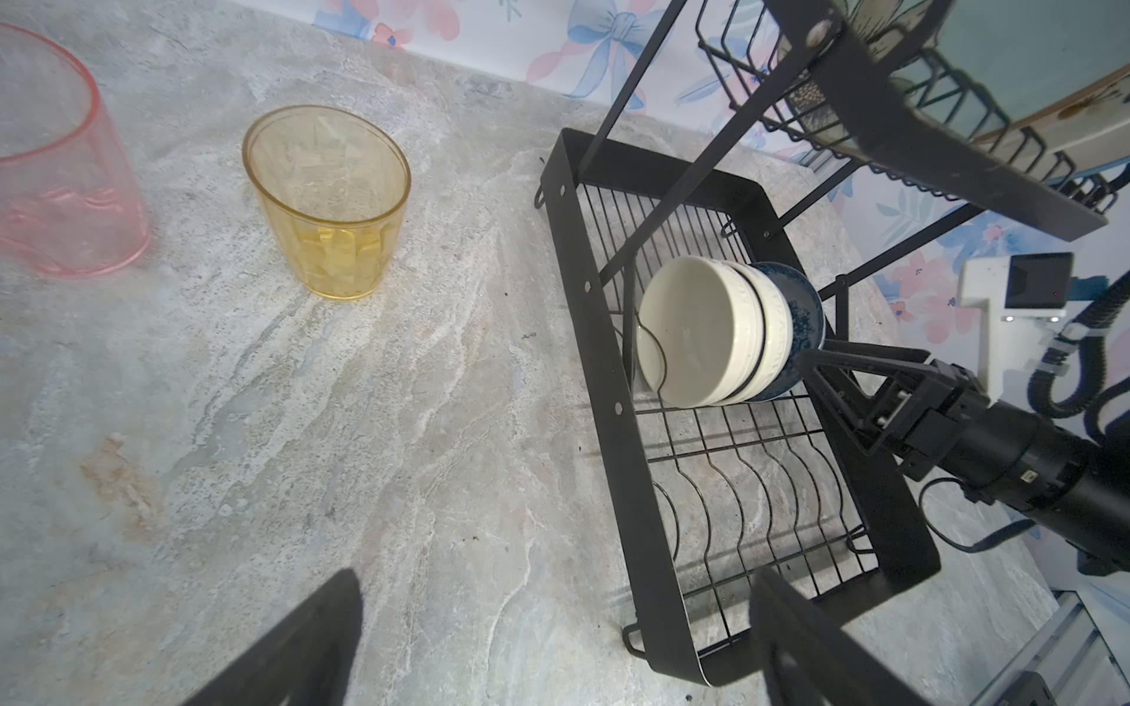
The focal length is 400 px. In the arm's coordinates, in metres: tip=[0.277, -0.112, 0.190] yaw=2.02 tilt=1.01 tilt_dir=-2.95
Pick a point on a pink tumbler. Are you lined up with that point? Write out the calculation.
Pink tumbler: at (88, 175)
Going straight down, the gripper lands at: (439, 593)
Error right in the image: about -0.196 m
Error up in the image: about 0.164 m
Image right, in the arm's axes = (cos(yaw), sin(yaw)) = (cos(2.02), sin(2.02)) = (-0.434, 0.901)
Image up, in the arm's axes = (-sin(yaw), cos(yaw)) = (-0.901, -0.434)
Move = error right * image right + error up * image up = -0.196 * (-0.434, 0.901) + 0.164 * (-0.901, -0.434) = (-0.063, -0.248) m
Goal = tip + move = (0.277, -0.112) + (-0.063, -0.248) = (0.214, -0.360) m
Distance to move = sqrt((-0.063)^2 + (-0.248)^2) = 0.256 m
Lined up (within 0.02 m)? 0.256 >= 0.02, so no
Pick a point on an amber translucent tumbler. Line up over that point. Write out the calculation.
Amber translucent tumbler: at (339, 233)
Going straight down, the gripper lands at: (439, 593)
Error right in the image: about -0.088 m
Error up in the image: about 0.161 m
Image right, in the arm's axes = (cos(yaw), sin(yaw)) = (cos(2.02), sin(2.02)) = (-0.434, 0.901)
Image up, in the arm's axes = (-sin(yaw), cos(yaw)) = (-0.901, -0.434)
Move = error right * image right + error up * image up = -0.088 * (-0.434, 0.901) + 0.161 * (-0.901, -0.434) = (-0.107, -0.149) m
Goal = tip + move = (0.277, -0.112) + (-0.107, -0.149) = (0.170, -0.261) m
Distance to move = sqrt((-0.107)^2 + (-0.149)^2) = 0.183 m
Lined up before moving (within 0.02 m)? 0.183 >= 0.02, so no
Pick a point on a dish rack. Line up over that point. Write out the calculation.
Dish rack: at (743, 489)
Going straight down, the gripper lands at: (439, 593)
Error right in the image: about 0.267 m
Error up in the image: about 0.078 m
Image right, in the arm's axes = (cos(yaw), sin(yaw)) = (cos(2.02), sin(2.02)) = (-0.434, 0.901)
Image up, in the arm's axes = (-sin(yaw), cos(yaw)) = (-0.901, -0.434)
Move = error right * image right + error up * image up = 0.267 * (-0.434, 0.901) + 0.078 * (-0.901, -0.434) = (-0.186, 0.207) m
Goal = tip + move = (0.277, -0.112) + (-0.186, 0.207) = (0.091, 0.095) m
Distance to move = sqrt((-0.186)^2 + 0.207^2) = 0.278 m
Lined up before moving (within 0.02 m)? 0.278 >= 0.02, so no
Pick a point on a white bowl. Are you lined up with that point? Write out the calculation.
White bowl: at (700, 315)
Going straight down, the gripper lands at: (439, 593)
Error right in the image: about 0.165 m
Error up in the image: about 0.178 m
Image right, in the arm's axes = (cos(yaw), sin(yaw)) = (cos(2.02), sin(2.02)) = (-0.434, 0.901)
Image up, in the arm's axes = (-sin(yaw), cos(yaw)) = (-0.901, -0.434)
Move = error right * image right + error up * image up = 0.165 * (-0.434, 0.901) + 0.178 * (-0.901, -0.434) = (-0.232, 0.071) m
Goal = tip + move = (0.277, -0.112) + (-0.232, 0.071) = (0.045, -0.041) m
Distance to move = sqrt((-0.232)^2 + 0.071^2) = 0.243 m
Lined up (within 0.02 m)? 0.243 >= 0.02, so no
